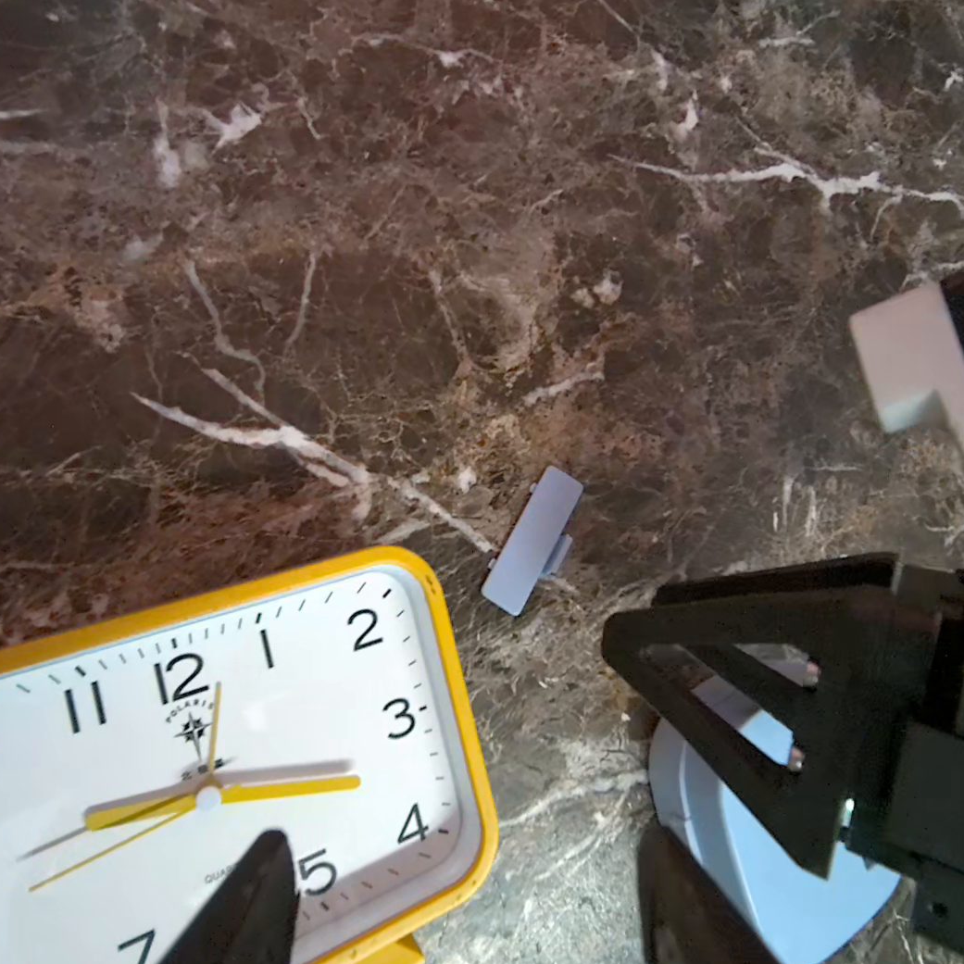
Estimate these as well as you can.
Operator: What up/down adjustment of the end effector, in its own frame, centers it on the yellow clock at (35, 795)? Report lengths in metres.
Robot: down by 0.038
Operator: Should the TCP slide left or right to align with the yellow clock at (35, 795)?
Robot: left
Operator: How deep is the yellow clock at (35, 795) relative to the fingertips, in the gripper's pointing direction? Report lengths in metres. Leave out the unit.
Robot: 0.042
